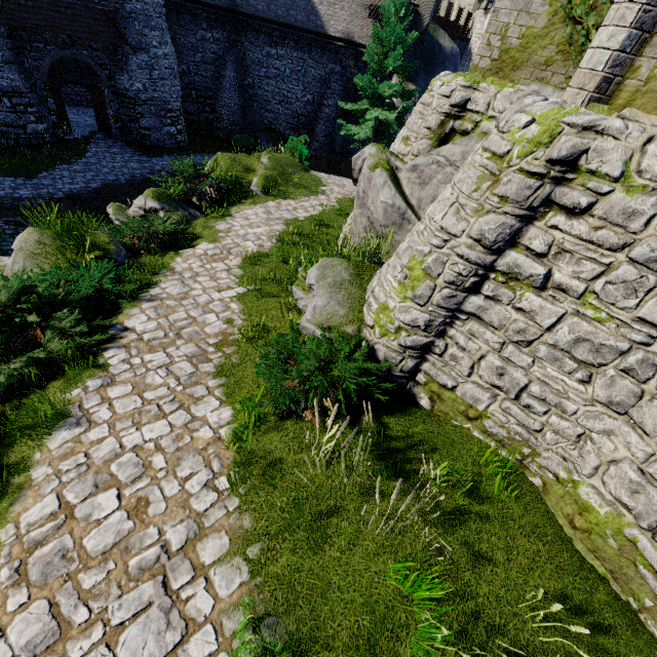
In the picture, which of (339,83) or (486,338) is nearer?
(486,338)

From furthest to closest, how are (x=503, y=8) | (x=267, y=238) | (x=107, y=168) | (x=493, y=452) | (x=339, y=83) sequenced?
(x=339, y=83) → (x=107, y=168) → (x=267, y=238) → (x=503, y=8) → (x=493, y=452)

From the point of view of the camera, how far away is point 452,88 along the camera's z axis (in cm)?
703

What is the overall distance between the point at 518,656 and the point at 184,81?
1297 inches

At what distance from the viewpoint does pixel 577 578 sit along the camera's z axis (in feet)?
13.3

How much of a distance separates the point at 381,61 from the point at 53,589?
2516cm

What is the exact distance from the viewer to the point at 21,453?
164 inches

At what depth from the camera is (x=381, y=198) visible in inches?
259

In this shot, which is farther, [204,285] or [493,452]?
[204,285]

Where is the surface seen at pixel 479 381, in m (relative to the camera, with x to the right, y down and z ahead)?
(2.38, 0.83, 5.17)

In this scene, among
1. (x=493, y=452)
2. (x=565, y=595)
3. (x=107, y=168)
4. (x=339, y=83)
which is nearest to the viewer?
(x=565, y=595)

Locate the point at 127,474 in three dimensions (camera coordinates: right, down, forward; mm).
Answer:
(-2427, 1769, 3973)

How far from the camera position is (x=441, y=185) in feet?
21.2

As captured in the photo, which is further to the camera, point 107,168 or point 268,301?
point 107,168

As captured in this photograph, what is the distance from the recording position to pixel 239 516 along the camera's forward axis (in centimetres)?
382

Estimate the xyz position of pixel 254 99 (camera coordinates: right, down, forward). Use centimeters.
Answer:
(-594, -1832, 2623)

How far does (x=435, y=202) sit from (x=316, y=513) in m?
4.68

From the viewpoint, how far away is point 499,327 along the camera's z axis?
4805 mm

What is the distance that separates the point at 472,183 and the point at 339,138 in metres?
23.6

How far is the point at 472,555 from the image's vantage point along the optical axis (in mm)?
3998

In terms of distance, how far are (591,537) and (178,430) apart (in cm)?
569

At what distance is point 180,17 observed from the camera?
72.6ft

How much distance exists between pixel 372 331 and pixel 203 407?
10.0 ft
